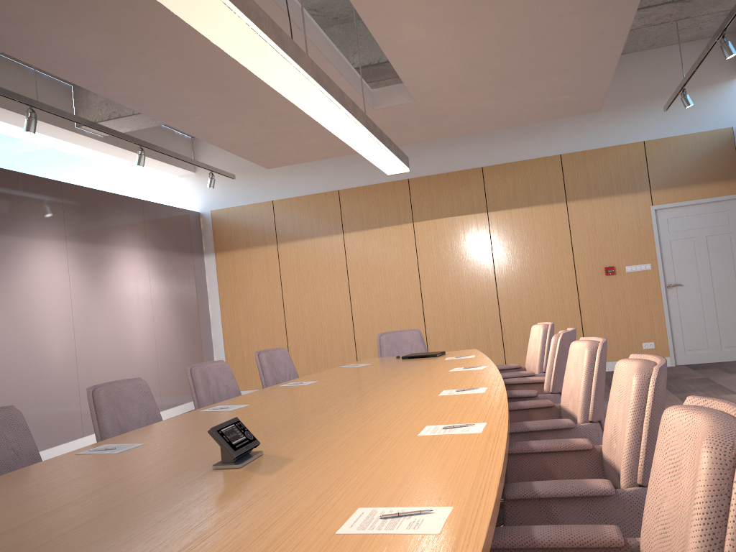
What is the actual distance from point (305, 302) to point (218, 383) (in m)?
5.10

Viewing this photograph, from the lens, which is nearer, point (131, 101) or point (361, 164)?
point (131, 101)

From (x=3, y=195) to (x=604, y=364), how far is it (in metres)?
6.06

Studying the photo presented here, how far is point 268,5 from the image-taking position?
3829 millimetres

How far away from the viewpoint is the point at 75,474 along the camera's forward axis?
2282 mm

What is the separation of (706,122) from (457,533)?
8.68 m

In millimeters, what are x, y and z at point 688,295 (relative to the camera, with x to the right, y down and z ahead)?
(4256, 253, 8472)

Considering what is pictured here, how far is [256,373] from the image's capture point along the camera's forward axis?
9.98 meters

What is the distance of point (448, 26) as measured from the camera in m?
4.41

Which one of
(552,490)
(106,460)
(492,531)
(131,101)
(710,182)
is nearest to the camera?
(492,531)

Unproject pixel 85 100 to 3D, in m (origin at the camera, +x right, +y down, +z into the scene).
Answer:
(-3.38, -2.10, 7.63)

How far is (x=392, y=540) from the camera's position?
4.31 feet

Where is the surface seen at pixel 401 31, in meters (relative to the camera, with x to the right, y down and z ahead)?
(0.23, -1.69, 4.41)

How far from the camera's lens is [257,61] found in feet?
9.53

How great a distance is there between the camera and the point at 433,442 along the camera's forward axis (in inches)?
85.4

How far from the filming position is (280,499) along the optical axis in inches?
66.5

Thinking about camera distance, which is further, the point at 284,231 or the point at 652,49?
the point at 284,231

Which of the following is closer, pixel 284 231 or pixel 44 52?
pixel 44 52

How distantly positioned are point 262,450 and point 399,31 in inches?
125

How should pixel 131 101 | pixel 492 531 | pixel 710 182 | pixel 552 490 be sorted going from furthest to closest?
1. pixel 710 182
2. pixel 131 101
3. pixel 552 490
4. pixel 492 531

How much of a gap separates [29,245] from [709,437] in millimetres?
7002

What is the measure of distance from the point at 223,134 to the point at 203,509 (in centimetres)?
521

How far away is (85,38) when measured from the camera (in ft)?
13.1
